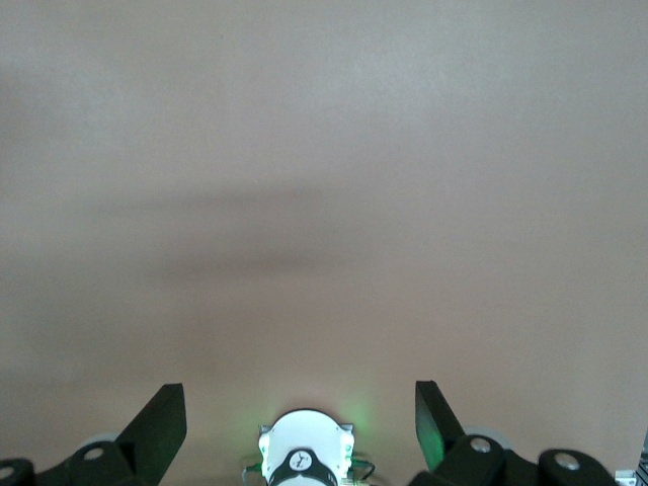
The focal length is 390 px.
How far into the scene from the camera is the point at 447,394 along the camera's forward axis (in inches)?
29.80

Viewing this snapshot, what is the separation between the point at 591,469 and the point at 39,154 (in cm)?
78.1

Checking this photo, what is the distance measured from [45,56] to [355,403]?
2.585ft

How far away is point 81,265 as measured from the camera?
0.689 metres

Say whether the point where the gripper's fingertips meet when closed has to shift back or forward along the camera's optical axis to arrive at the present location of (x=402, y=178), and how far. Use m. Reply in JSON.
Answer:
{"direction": "forward", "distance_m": 0.469}

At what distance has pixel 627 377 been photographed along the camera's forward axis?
0.736 meters

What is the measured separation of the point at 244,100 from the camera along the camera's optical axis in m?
0.600

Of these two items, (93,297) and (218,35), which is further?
(93,297)

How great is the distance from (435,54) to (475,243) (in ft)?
1.008

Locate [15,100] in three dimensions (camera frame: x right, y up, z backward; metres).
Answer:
(-0.485, 0.224, -0.606)

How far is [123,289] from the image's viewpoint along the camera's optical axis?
70.2 centimetres

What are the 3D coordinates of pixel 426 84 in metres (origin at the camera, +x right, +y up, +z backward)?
(0.151, 0.242, -0.589)

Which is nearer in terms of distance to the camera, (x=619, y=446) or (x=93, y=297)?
(x=93, y=297)

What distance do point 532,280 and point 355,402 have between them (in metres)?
0.399

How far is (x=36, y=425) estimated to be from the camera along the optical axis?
31.28 inches

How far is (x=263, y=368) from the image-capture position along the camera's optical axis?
746 millimetres

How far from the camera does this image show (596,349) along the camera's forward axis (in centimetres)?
72.0

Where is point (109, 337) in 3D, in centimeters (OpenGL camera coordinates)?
(-40.8, -17.5, -73.1)

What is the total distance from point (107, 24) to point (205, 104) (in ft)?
0.574

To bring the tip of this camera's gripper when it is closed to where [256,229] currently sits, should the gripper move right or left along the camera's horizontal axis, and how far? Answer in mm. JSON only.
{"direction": "left", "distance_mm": 107}

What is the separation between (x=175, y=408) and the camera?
0.462 feet

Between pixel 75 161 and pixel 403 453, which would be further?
pixel 403 453

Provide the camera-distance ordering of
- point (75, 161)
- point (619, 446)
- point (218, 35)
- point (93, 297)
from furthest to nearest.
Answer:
point (619, 446), point (93, 297), point (75, 161), point (218, 35)

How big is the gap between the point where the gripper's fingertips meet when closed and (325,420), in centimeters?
64.7

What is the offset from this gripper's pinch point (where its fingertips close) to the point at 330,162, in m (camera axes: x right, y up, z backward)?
(0.017, 0.191, -0.463)

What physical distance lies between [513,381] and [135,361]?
72.7 centimetres

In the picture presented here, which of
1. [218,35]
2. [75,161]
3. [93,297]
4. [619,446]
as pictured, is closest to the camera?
[218,35]
